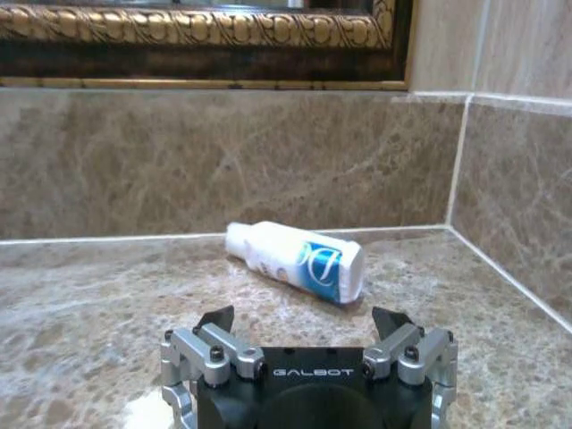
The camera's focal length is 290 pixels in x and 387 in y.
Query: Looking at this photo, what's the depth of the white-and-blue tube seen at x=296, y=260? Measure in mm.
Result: 242
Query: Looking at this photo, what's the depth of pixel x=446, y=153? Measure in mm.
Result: 347
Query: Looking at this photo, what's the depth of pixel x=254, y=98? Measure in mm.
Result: 309
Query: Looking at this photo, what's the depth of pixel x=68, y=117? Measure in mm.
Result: 295
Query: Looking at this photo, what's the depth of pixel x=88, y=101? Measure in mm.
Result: 293
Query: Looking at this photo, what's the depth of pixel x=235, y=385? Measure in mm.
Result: 121
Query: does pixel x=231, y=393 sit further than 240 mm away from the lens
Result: Nope
